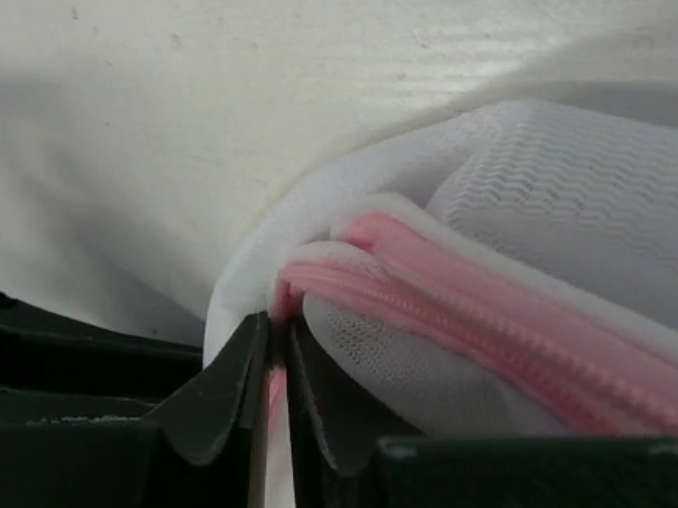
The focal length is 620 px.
From the end effector fingertips to the pink zip at column 605, row 384 it is 3 inches.
